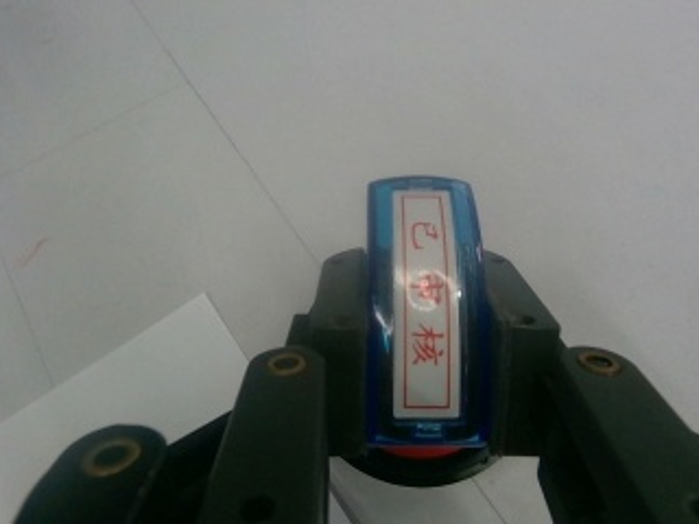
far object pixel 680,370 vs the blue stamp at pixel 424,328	pixel 680,370
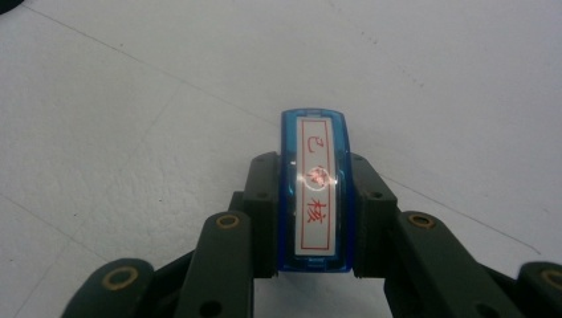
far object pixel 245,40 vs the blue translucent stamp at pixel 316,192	pixel 245,40
